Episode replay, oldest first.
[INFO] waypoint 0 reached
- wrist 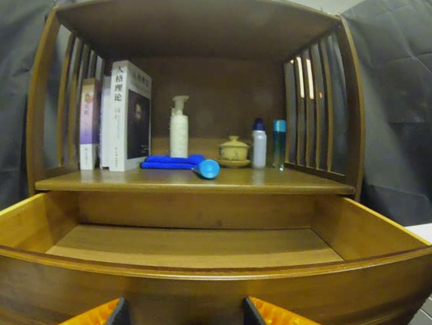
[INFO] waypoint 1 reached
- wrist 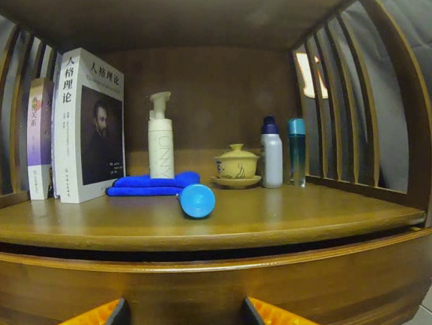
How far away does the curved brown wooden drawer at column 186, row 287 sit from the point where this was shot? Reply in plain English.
Approximately 12.8 cm.

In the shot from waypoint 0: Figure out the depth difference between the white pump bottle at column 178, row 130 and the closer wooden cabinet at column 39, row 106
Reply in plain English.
Close to 26.1 cm.

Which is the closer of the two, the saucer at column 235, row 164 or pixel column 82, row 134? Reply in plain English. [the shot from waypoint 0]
I'd say pixel column 82, row 134.

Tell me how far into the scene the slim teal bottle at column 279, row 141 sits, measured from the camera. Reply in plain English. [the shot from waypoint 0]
It's roughly 62.9 cm from the lens.

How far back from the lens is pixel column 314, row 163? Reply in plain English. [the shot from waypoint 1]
Around 49.8 cm.

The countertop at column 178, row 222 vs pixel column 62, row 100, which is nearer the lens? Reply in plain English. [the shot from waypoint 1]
Should be the countertop at column 178, row 222.

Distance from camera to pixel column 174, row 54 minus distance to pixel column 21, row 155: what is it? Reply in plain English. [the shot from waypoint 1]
Looks like 20.6 cm.

